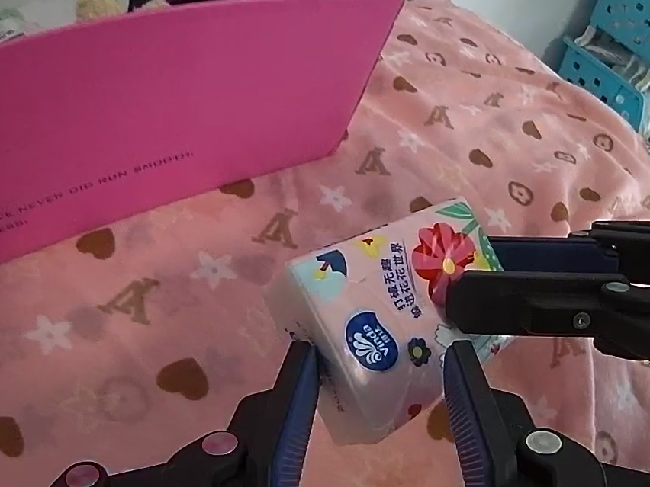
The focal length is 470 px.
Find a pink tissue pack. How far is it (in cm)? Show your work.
Location: (366, 298)
Endpoints: (360, 235), (439, 399)
Size in the image = √((439 − 360)² + (399 − 235)²) = 182 px
True size ≈ 5.1 cm
Distance = focal length × true size / size in the image = 470 × 5.1 / 182 = 13.2 cm
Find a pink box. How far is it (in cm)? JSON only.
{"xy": [146, 95], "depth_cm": 15.1}
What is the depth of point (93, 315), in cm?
16.2
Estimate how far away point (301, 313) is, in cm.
11.8
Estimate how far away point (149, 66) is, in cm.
14.2
